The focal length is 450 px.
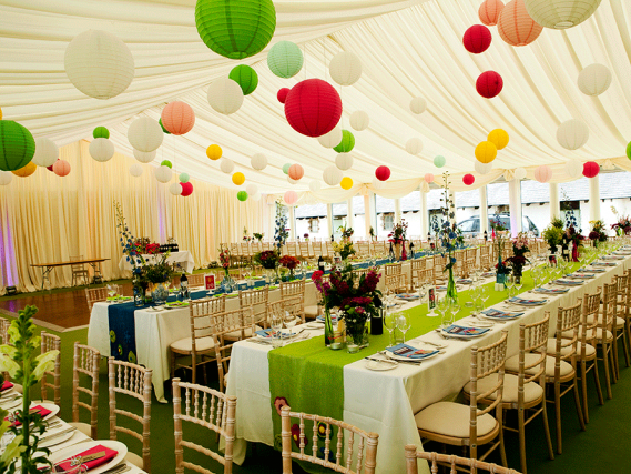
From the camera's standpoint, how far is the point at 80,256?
13.7m

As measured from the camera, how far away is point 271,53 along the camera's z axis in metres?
4.68

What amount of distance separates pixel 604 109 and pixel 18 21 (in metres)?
8.56

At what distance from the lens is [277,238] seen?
584 centimetres

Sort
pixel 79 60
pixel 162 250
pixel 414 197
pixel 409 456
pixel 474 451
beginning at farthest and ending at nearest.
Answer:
pixel 414 197 > pixel 162 250 > pixel 79 60 > pixel 474 451 > pixel 409 456

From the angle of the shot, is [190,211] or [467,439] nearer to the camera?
[467,439]

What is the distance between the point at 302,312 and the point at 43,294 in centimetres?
995

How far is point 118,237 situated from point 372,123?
925cm

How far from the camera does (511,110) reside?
8244mm

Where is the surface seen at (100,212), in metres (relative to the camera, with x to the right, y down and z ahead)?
(-6.71, -0.76, 14.37)

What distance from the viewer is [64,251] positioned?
1351 cm

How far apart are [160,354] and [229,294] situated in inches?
41.2

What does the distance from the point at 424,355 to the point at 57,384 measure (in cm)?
212

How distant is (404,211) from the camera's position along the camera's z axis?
1669 cm

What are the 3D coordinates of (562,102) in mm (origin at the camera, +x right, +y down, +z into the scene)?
(4336, -2351, 7811)

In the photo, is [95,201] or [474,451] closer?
[474,451]

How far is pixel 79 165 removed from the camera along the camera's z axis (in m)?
14.0

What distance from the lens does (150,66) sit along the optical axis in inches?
207

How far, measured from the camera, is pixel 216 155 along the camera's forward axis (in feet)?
30.5

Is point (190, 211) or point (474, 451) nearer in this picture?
point (474, 451)

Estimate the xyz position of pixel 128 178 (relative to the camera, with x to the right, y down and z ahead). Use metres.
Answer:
(-6.16, -1.93, 15.12)

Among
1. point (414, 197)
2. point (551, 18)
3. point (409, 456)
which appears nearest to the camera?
point (409, 456)

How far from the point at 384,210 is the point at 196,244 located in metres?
7.12
